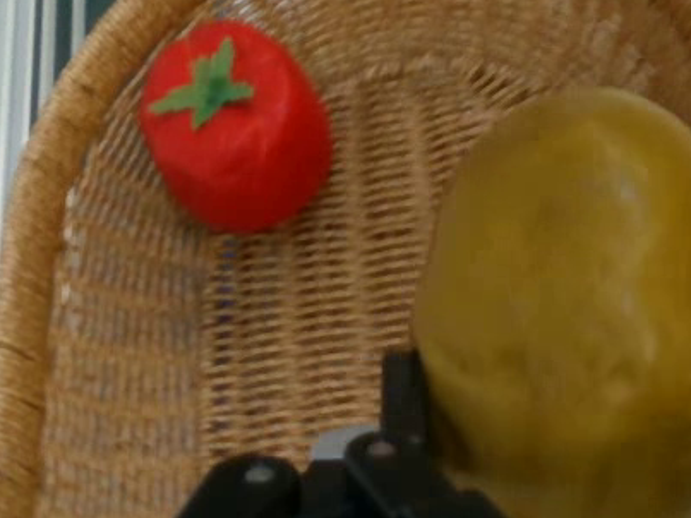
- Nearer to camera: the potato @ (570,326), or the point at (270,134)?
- the potato @ (570,326)
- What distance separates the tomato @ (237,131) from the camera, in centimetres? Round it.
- 36 cm
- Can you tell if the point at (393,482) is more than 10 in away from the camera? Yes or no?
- no
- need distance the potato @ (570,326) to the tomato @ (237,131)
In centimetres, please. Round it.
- 23 cm
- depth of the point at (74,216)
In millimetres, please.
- 401 mm
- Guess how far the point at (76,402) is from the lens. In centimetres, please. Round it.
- 38 cm
